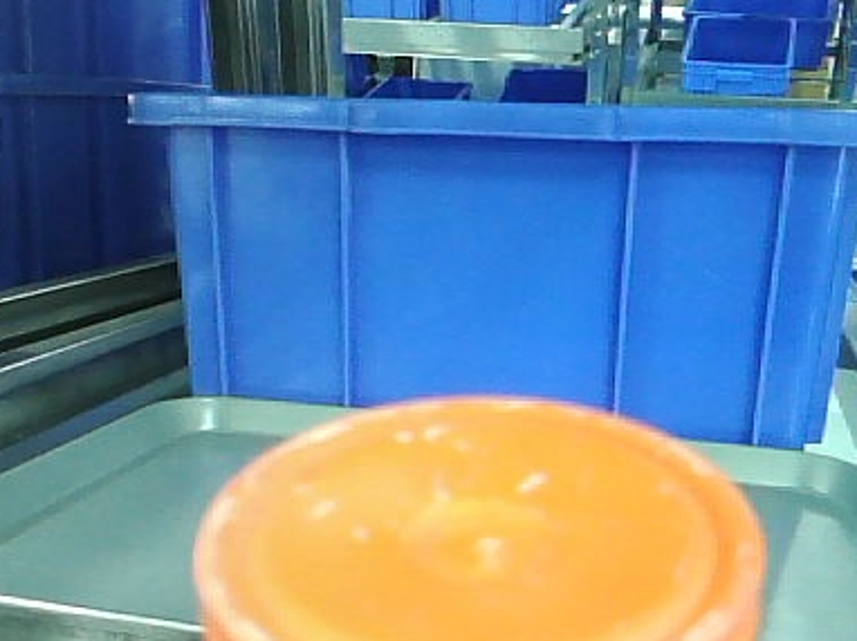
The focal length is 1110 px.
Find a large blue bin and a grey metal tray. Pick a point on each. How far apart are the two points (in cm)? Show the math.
Large blue bin: pixel (640, 261), depth ≈ 52.3 cm
Grey metal tray: pixel (88, 525), depth ≈ 45.8 cm
Difference across the image ≈ 26.6 cm
Depth difference = 52.3 - 45.8 = 6.5 cm
Straight-line distance = √(difference across the image² + depth difference²) = √(26.6² + 6.5²) = 27.4 cm
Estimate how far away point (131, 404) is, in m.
0.658
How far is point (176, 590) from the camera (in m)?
0.406
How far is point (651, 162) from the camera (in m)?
0.505
